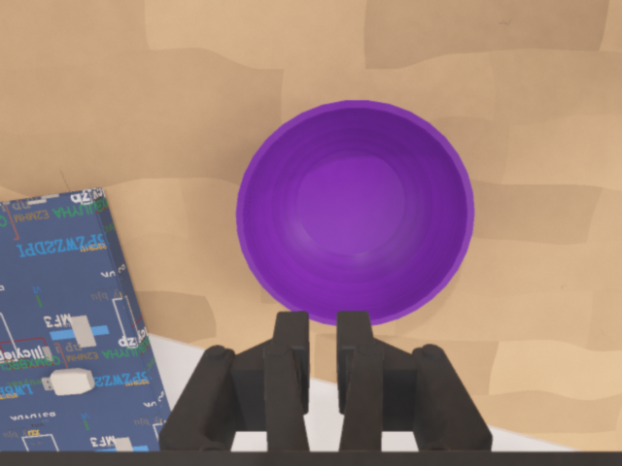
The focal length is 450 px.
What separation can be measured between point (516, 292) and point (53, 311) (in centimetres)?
24.4

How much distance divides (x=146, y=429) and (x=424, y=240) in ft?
0.626

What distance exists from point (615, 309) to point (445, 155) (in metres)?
0.139

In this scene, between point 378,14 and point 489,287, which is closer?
point 378,14

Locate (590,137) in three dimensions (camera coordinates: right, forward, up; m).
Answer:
(0.131, 0.210, 0.045)

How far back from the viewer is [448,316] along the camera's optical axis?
24.3 cm

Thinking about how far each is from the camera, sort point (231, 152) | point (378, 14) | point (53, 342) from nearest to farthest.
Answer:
point (378, 14) < point (231, 152) < point (53, 342)

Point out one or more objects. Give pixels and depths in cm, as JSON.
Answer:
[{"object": "bowl", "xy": [355, 212], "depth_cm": 22.2}, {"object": "plug", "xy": [69, 382], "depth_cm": 24.2}, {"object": "book", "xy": [71, 327], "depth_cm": 23.8}]

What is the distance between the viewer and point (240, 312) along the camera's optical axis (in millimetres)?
247

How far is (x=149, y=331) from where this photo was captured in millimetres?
254

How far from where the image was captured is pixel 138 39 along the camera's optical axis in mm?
204

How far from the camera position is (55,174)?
226 mm

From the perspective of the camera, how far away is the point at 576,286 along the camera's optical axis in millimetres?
235

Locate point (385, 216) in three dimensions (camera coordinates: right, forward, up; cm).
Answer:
(3.7, 22.2, 0.8)

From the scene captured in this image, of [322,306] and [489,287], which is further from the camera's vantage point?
[489,287]

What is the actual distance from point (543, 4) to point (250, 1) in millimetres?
127

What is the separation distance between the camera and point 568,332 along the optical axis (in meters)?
0.243

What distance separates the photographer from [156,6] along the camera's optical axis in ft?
0.654
